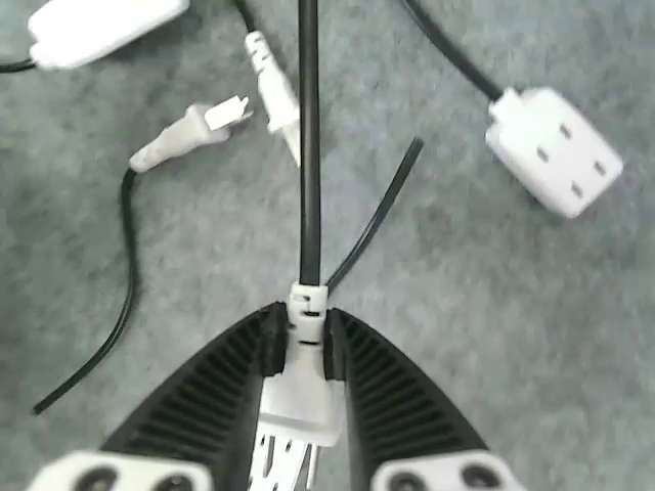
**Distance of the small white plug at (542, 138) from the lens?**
18.1 centimetres

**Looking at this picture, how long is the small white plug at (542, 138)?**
5.6 centimetres

